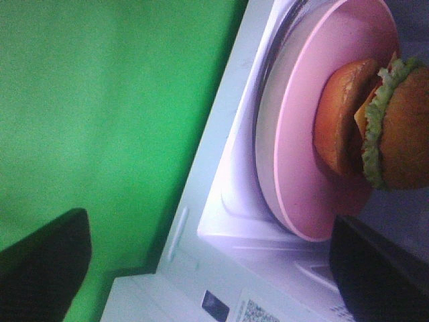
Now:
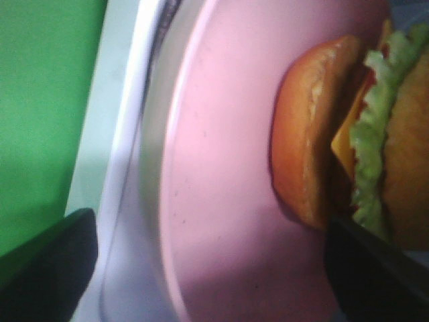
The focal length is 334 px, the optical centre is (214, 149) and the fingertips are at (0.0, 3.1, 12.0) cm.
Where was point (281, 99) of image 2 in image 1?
[326, 90]
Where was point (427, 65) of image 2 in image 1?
[412, 78]
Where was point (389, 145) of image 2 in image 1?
[386, 118]
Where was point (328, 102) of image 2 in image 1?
[354, 94]
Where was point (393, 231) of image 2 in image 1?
[384, 170]
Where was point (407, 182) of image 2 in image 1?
[394, 138]
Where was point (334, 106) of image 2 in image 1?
[357, 97]
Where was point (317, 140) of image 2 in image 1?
[345, 115]
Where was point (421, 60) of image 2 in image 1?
[409, 76]
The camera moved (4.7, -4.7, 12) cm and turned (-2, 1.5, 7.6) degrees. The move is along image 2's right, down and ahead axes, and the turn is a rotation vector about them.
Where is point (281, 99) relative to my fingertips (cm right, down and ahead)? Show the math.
In image 1: (326, 90)
Lens distortion: small
Without the rotation = (326, 90) rotated by (2, -1.5, -7.6) degrees = (308, 65)
Parallax in y = 65 − 99 = -34 px
Pixels from centre = 65 − 149 = -84 px
Depth = (focal length × move down − pixels from centre × move ahead) / parallax = (334 × (-4.7) − (-84) × 12) / (-34) = (-1569.8 − (-1008)) / (-34) = -561.8 / (-34) = 16.5 cm
Right of the camera = (x − centre x) × depth / focal length = (281 − 214) × 16.5 / 334 = 3.3 cm
Down from the camera = (y − centre y) × depth / focal length = (99 − 149) × 16.5 / 334 = -2.5 cm
From the fingertips = (right, down, depth) − fingertips = (3.3, -2.5, 16.5) − (0.0, 3.1, 12.0) = (3.3, -5.6, 4.5) cm
Between the fingers? no
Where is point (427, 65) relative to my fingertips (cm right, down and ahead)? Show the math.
In image 1: (412, 78)
Lens distortion: small
Without the rotation = (412, 78) rotated by (2, -1.5, -7.6) degrees = (390, 42)
Parallax in x = 390 − 427 = -37 px
Pixels from centre = 390 − 214 = 176 px
Depth = (focal length × move right − pixels from centre × move ahead) / parallax = (334 × 4.7 − 176 × 12) / (-37) = (1569.8 − 2112) / (-37) = -542.2 / (-37) = 14.7 cm
Right of the camera = (x − centre x) × depth / focal length = (427 − 214) × 14.7 / 334 = 9.4 cm
Down from the camera = (y − centre y) × depth / focal length = (65 − 149) × 14.7 / 334 = -3.7 cm
From the fingertips = (right, down, depth) − fingertips = (9.4, -3.7, 14.7) − (0.0, 3.1, 12.0) = (9.4, -6.8, 2.7) cm
Between the fingers? no
